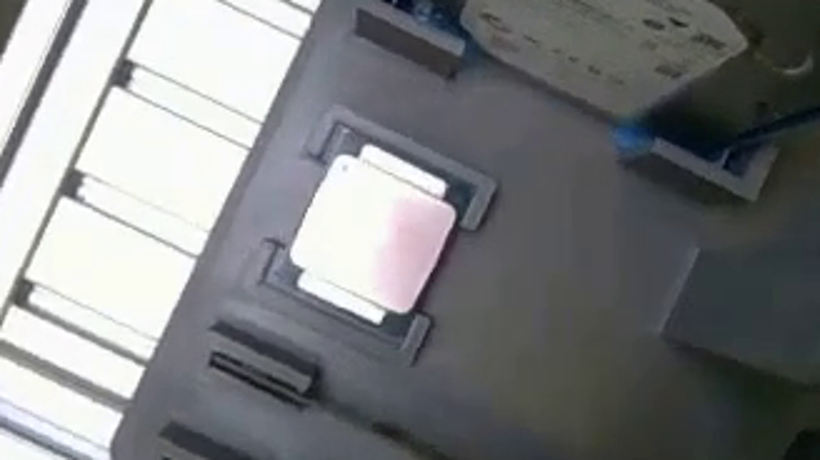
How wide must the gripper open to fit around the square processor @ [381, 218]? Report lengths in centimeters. 4.3 centimeters
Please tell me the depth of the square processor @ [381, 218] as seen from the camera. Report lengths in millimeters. 301 millimeters
